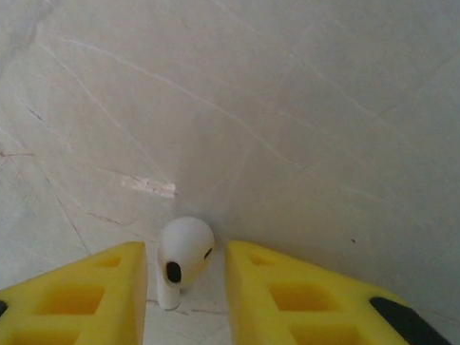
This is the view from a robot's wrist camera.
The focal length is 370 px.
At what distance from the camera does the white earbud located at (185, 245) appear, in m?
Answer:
0.090 meters.
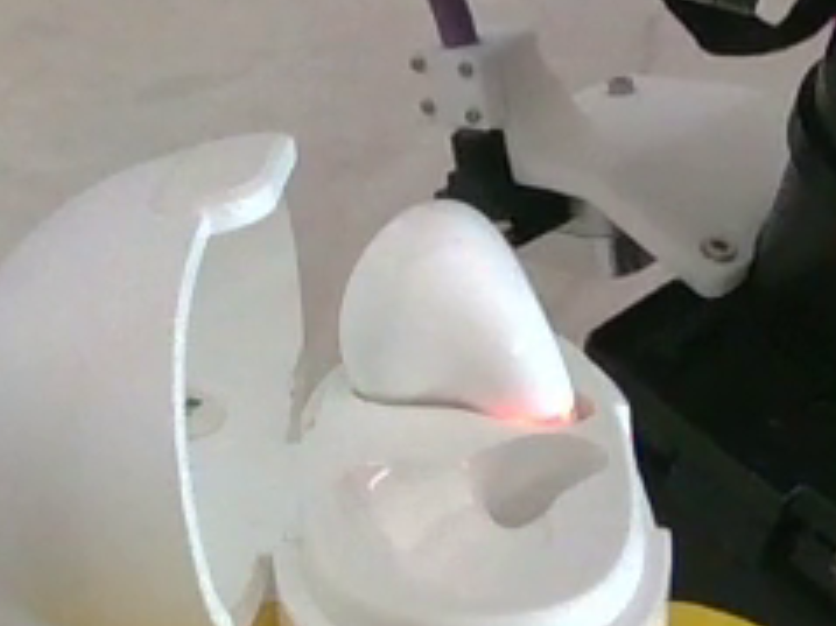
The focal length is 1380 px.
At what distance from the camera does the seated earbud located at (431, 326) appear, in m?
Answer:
0.084 meters.
